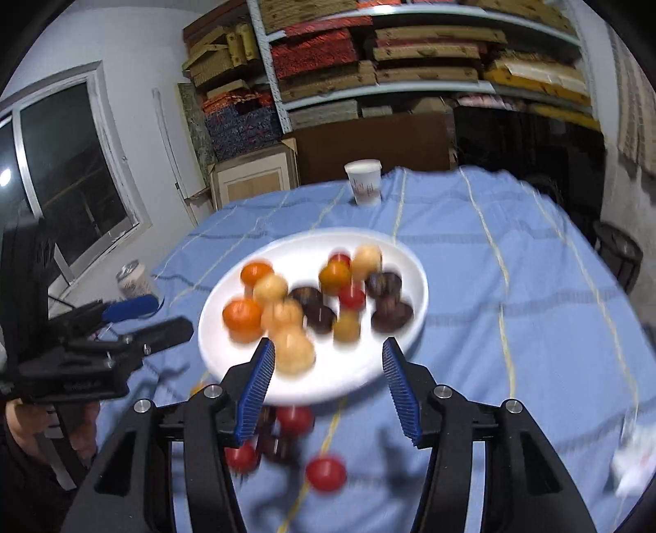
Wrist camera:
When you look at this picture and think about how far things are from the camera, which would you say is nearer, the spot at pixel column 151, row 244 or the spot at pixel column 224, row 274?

The spot at pixel column 224, row 274.

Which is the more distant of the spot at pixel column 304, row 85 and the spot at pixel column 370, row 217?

The spot at pixel column 304, row 85 lies farther out.

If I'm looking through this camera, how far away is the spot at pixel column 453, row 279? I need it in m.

It's about 0.282 m away.

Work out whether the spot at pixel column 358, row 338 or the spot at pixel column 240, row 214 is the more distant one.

The spot at pixel column 240, row 214 is deeper.

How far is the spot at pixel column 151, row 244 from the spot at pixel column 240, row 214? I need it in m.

approx 0.977 m

